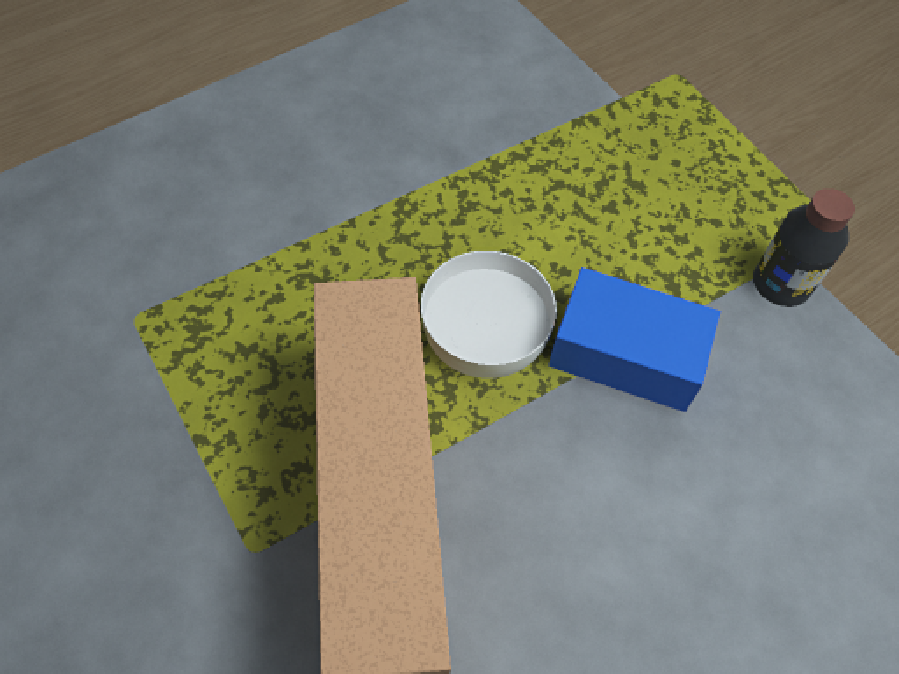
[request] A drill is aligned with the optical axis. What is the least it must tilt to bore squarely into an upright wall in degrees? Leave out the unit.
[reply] 60
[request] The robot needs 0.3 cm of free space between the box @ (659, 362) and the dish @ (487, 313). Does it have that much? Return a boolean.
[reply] True
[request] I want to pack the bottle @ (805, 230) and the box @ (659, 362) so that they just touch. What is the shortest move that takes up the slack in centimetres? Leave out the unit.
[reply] 7.0
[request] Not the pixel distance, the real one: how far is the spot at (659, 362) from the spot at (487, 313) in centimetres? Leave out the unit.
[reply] 13.9
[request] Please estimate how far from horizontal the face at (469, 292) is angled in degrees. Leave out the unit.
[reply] 0
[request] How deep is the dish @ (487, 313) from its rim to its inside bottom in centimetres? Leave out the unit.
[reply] 2.1
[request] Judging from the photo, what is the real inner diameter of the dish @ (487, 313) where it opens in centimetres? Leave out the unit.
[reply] 10.0
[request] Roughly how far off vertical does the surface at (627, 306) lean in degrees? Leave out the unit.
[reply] 90
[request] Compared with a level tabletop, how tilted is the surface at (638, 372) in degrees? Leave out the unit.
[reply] 89
